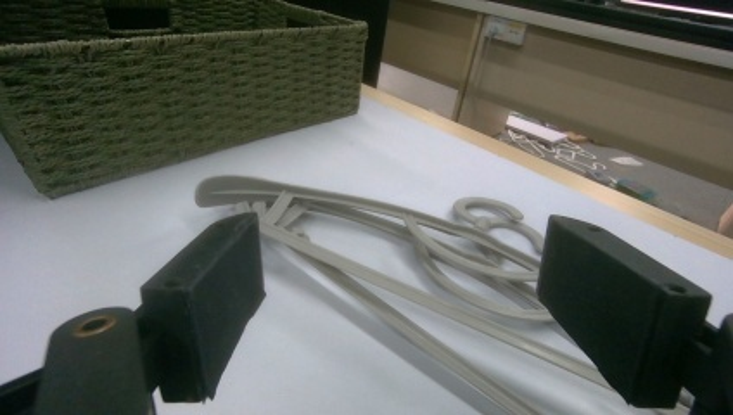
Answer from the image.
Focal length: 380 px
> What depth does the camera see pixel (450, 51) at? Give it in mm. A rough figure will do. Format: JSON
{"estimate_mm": 1771}
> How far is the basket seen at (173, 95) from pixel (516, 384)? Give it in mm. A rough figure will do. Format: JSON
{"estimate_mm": 363}
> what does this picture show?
A gripper's two black fingers are around a pile of grey plastic hangers on a white tabletop, with a green woven basket behind them.
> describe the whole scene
Grey plastic clothes hangers lie tangled on a white table with a light wood edge, between two black gripper fingers. A green woven basket sits on the table at the upper left. Past the table edge, more pale items are scattered on the floor near a wall or partition with a socket on it.
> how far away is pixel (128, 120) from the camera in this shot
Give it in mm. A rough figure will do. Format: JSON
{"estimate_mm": 329}
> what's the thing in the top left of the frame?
A green woven basket.
